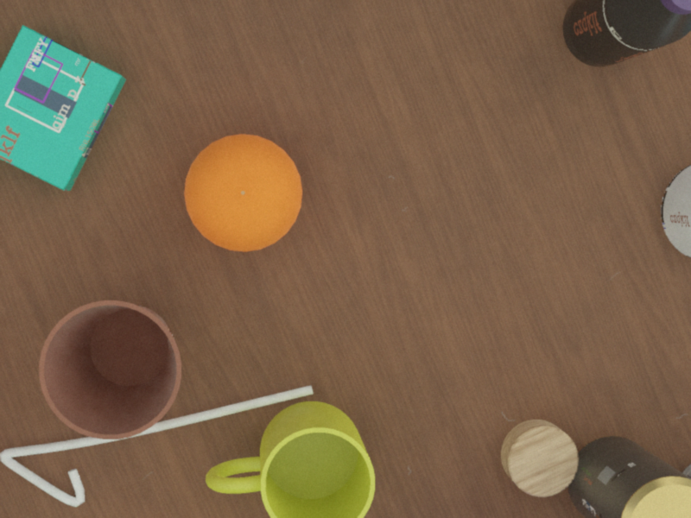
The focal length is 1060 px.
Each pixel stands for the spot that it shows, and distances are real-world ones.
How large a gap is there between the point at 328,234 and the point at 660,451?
295mm

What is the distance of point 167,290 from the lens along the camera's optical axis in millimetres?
751

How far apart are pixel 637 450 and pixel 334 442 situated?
0.21 m

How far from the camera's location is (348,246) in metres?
0.76

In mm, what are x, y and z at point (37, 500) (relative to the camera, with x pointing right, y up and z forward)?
(-218, -171, 752)

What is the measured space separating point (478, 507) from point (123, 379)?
273 mm

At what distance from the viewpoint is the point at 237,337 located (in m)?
0.76

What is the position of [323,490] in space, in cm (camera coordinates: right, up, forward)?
(-1.6, -16.7, 76.5)

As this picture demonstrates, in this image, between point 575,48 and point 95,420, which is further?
point 575,48

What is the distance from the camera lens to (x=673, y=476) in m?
0.67

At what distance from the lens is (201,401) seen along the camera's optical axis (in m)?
0.76

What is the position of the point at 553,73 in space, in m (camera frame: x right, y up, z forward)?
(0.149, 0.133, 0.765)

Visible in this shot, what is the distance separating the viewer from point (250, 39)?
746mm

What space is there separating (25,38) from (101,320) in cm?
19.8

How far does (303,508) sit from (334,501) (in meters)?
0.02

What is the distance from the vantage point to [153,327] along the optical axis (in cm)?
74.8

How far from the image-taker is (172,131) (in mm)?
745

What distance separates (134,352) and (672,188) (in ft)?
1.31

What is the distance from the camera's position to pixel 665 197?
768 millimetres

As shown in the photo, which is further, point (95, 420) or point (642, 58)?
point (642, 58)
